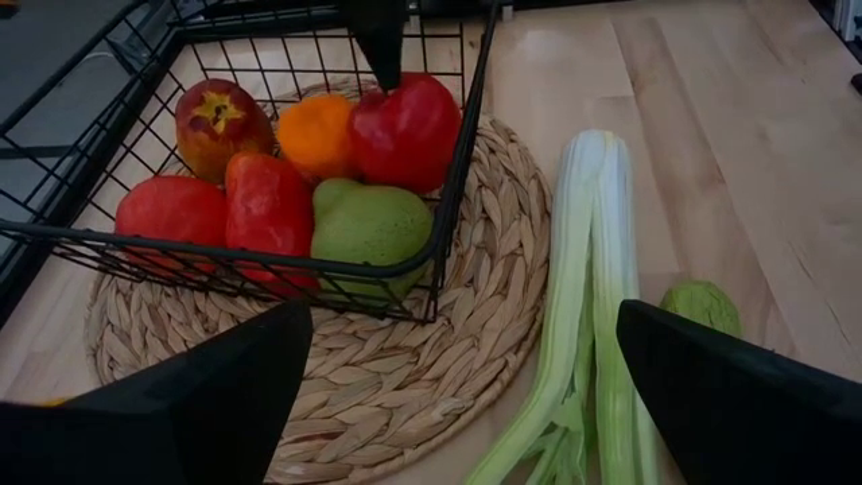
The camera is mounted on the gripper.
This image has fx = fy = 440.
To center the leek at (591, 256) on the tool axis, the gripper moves 3.5in right and 1.8in down.
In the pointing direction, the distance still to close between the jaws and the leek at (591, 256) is 6.4in.
